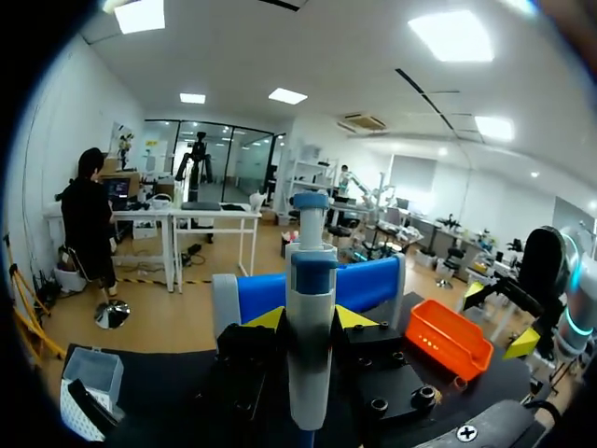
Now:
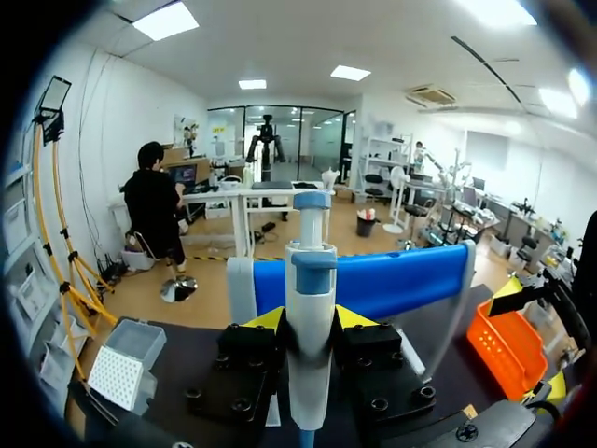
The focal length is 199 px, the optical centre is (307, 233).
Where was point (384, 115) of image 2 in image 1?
[313, 139]
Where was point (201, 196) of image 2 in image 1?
[132, 213]
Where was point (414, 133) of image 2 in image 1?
[340, 157]
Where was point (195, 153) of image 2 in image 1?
[127, 166]
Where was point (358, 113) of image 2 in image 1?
[288, 136]
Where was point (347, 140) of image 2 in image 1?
[273, 162]
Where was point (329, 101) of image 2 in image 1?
[261, 122]
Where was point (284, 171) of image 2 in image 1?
[210, 192]
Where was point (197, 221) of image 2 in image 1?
[125, 240]
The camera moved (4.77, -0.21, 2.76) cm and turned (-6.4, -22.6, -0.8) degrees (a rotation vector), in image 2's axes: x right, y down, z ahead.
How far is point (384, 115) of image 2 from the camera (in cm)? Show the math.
Same point in image 1: (313, 139)
Lens distortion: too large to triangulate
Depth by eye ≈ 386.9 cm
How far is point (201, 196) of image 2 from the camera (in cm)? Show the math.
Same point in image 1: (132, 213)
Lens distortion: too large to triangulate
Depth by eye ≈ 142.6 cm
